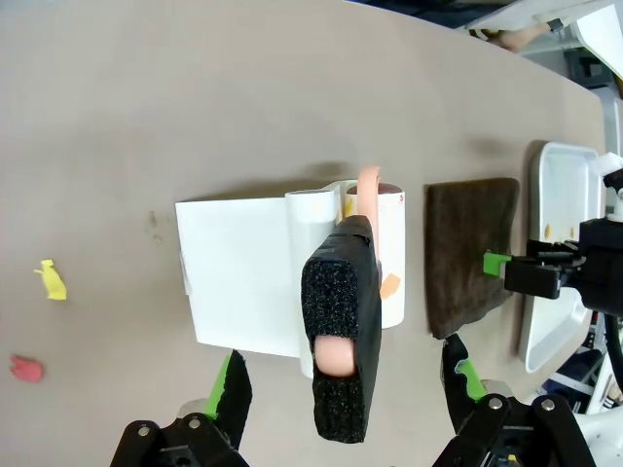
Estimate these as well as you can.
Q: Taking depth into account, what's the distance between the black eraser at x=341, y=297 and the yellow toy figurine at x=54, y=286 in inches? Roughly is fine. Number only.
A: 8
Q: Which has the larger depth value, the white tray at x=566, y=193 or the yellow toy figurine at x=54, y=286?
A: white tray
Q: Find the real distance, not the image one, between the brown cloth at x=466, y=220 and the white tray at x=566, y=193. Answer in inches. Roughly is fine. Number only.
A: 12
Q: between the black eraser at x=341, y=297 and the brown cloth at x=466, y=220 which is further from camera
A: brown cloth
